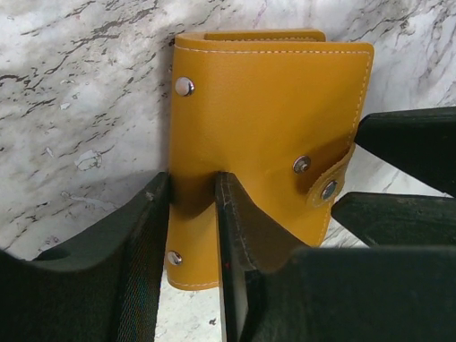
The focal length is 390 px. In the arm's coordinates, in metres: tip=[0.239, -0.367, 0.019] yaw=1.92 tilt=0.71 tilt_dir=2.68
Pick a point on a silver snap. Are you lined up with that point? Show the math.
Silver snap: at (184, 86)
Where the gripper would land if it went straight down: (192, 180)
Offset right in the image ≈ -0.005 m
Offset up in the image ≈ 0.039 m
Image right, in the arm's axes = (cos(yaw), sin(yaw)) = (cos(1.92), sin(1.92)) = (-0.342, 0.940)
Image up, in the arm's axes = (-sin(yaw), cos(yaw)) = (-0.940, -0.342)
Move = offset right × image right + offset up × image up = -0.005 × (-0.342, 0.940) + 0.039 × (-0.940, -0.342) = (-0.035, -0.018) m
Target = tip + move = (0.239, -0.367) + (-0.035, -0.018) = (0.204, -0.385) m
Distance to move = √((-0.035)² + (-0.018)²) = 0.039 m
Lined up (within 0.02 m)? 0.039 ≥ 0.02, so no
